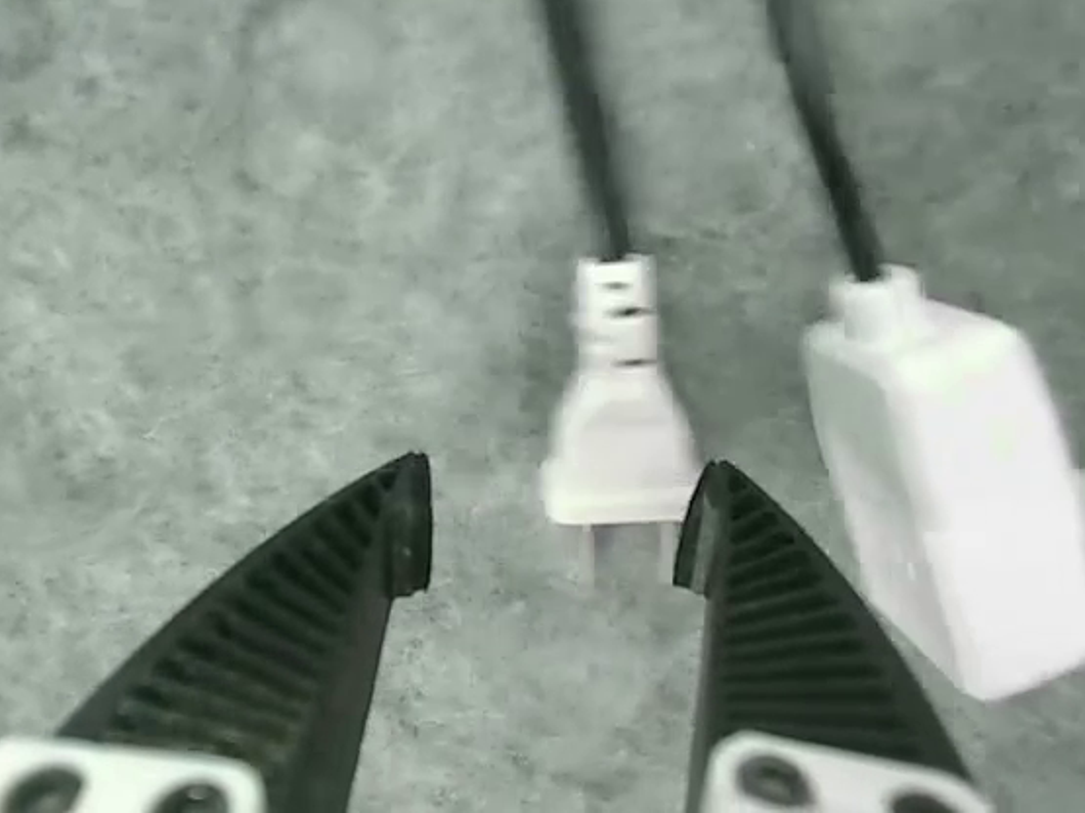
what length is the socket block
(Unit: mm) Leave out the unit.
58
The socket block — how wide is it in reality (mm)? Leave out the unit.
33
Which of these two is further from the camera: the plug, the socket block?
plug
